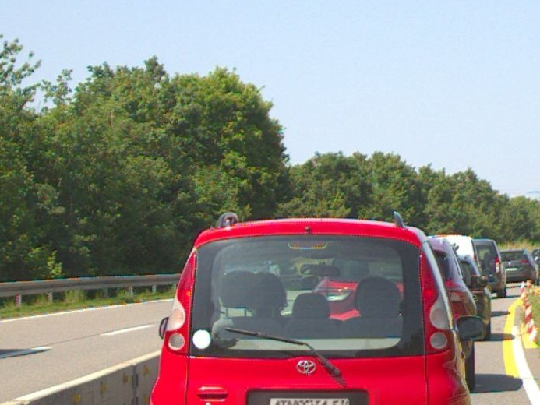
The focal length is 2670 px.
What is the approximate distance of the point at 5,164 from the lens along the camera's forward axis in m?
72.7

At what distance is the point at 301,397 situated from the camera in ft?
42.6

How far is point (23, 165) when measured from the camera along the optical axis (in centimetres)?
7686

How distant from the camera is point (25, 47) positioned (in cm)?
7382

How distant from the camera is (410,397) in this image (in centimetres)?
1302

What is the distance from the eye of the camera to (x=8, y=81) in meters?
73.2

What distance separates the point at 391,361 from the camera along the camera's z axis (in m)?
13.0

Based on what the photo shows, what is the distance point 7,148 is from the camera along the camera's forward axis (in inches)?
2889
